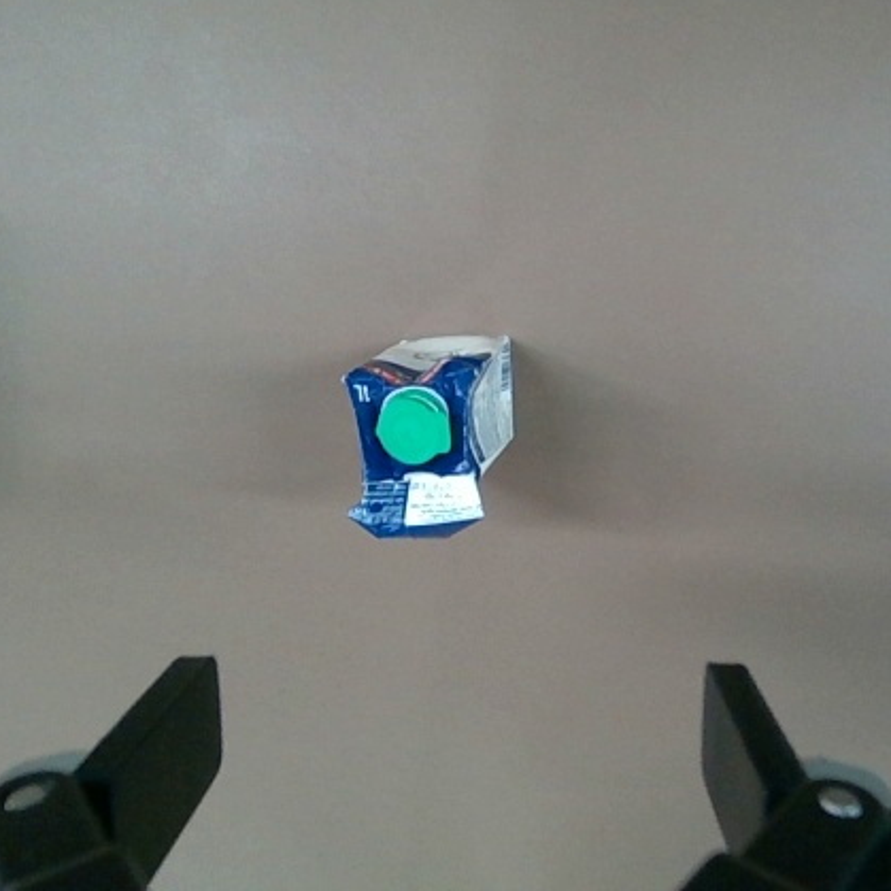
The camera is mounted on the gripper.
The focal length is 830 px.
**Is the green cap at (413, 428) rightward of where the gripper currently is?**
no

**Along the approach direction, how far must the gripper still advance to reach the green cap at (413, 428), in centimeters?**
About 20.2 cm along the axis.

